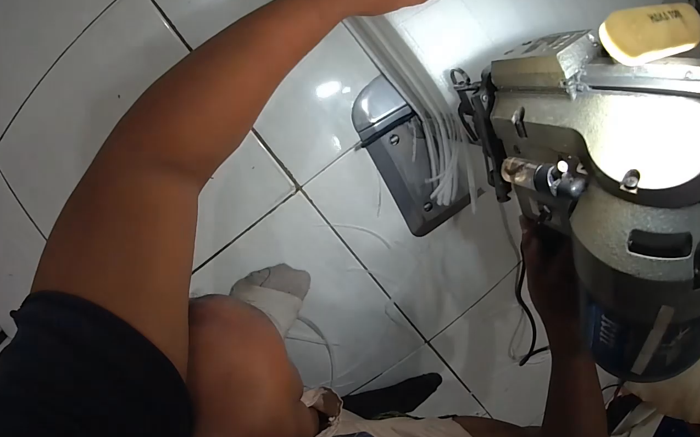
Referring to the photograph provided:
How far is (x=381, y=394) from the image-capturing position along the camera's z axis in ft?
2.147

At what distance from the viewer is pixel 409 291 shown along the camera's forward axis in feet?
1.894

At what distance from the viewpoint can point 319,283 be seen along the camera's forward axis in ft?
1.757

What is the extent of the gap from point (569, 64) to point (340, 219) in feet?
1.275

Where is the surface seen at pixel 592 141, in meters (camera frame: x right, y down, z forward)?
(0.147, -0.041, 0.160)

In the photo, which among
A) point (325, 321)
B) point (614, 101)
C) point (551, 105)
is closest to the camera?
point (614, 101)

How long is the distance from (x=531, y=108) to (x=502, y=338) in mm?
647

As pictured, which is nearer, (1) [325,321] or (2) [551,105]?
(2) [551,105]

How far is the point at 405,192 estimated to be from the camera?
519 millimetres

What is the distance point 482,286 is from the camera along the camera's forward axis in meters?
0.632

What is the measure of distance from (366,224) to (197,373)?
0.395 m

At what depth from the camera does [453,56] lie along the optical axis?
0.332 meters

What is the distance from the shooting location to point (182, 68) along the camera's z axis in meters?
0.203

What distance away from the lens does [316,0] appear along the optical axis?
0.790 ft

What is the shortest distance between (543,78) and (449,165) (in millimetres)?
244

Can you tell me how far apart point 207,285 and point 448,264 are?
0.410 m

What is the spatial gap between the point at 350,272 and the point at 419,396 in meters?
0.376

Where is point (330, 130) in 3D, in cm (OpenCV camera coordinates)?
(-2.7, -12.3, 46.2)

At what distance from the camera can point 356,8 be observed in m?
0.274

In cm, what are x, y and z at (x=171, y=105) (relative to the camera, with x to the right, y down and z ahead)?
(-11.6, -7.3, 18.9)

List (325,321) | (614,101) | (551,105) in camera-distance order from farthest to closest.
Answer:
(325,321) → (551,105) → (614,101)
